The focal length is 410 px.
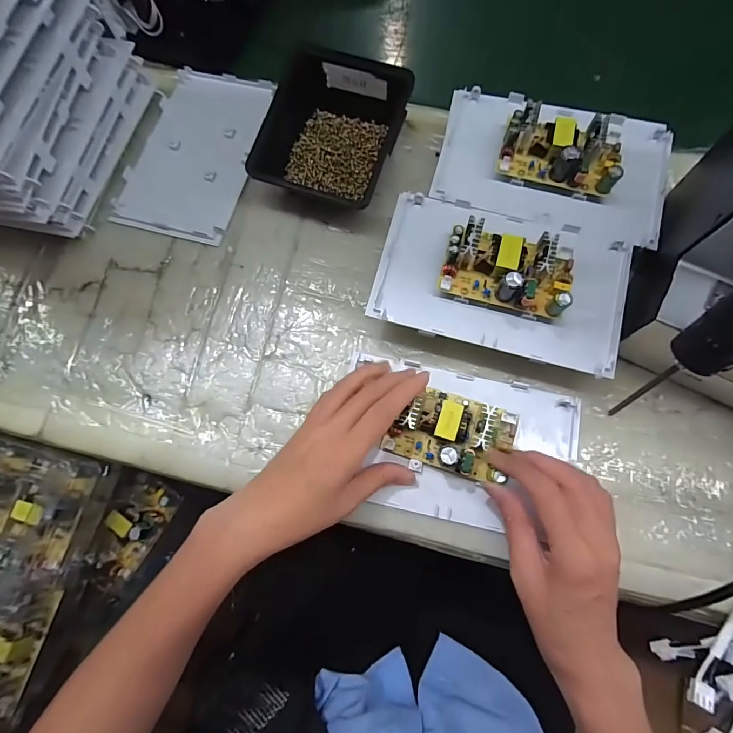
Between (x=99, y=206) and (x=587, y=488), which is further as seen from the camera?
(x=99, y=206)

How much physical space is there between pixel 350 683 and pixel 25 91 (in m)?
0.591

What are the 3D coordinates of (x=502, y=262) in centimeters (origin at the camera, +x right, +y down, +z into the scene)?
(10.3, -7.9, 30.8)

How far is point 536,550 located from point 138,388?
0.347 m

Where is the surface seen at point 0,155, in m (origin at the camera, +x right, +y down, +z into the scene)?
(-0.274, -0.159, 0.316)

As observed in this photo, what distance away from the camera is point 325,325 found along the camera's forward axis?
15.07 inches

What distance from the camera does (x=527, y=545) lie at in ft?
0.933

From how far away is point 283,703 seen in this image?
38.9cm

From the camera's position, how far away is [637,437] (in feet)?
1.115

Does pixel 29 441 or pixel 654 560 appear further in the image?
pixel 29 441

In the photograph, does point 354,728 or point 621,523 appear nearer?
point 621,523

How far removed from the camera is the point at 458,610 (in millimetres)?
611

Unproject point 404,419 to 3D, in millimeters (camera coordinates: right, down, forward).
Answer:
(30, 41, 321)

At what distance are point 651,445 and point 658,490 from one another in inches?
1.41

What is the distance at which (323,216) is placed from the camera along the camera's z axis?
0.410 meters

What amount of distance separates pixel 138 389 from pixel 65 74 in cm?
27.5

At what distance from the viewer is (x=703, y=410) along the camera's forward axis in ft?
1.135

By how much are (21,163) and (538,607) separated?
502mm

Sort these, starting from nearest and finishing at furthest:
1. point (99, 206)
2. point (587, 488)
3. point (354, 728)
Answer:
1. point (587, 488)
2. point (354, 728)
3. point (99, 206)

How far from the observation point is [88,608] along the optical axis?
43.3 cm

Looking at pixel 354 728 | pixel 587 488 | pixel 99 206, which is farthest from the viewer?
pixel 99 206

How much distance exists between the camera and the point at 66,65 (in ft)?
1.160

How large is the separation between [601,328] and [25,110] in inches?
19.02
